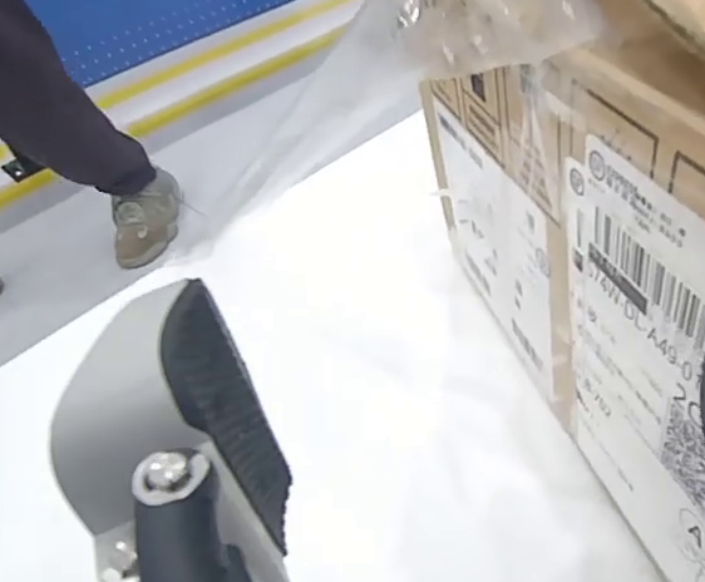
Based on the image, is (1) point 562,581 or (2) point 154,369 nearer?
(2) point 154,369

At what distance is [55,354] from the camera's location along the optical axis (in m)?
0.350

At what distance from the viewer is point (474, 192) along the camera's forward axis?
0.793ft

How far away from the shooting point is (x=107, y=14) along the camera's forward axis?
188.8cm

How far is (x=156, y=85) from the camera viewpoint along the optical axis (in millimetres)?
2067

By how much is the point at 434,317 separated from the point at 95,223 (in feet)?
5.009

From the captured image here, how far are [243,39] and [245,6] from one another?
0.103 m

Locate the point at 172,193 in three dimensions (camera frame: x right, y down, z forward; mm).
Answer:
(-399, -221, 1481)

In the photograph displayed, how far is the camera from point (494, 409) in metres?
0.255

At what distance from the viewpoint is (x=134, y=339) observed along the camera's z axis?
100 millimetres

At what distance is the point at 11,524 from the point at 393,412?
0.548 ft

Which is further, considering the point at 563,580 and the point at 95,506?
the point at 563,580

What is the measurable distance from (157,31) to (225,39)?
8.61 inches

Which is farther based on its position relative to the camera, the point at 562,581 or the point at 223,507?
the point at 562,581

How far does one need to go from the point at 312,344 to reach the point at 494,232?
0.119 meters

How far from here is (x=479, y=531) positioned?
219mm

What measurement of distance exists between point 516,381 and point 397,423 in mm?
56

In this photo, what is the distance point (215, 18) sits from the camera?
2.067 meters

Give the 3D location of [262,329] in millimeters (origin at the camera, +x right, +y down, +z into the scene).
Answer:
(-45, 20, 328)

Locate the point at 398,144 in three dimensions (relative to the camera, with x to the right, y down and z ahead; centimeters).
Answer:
(3.2, -10.3, 42.5)

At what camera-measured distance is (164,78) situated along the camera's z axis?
2071 mm
